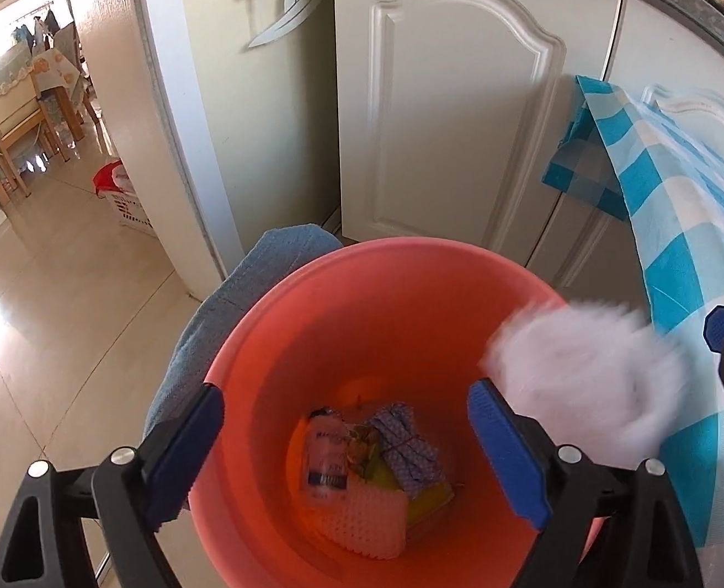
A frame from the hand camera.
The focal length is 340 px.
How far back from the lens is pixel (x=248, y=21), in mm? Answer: 351
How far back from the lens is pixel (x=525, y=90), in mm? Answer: 366
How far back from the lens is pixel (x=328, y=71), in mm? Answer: 567
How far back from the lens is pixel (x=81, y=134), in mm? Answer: 1580
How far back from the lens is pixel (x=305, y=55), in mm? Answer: 493
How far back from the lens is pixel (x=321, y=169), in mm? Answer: 727
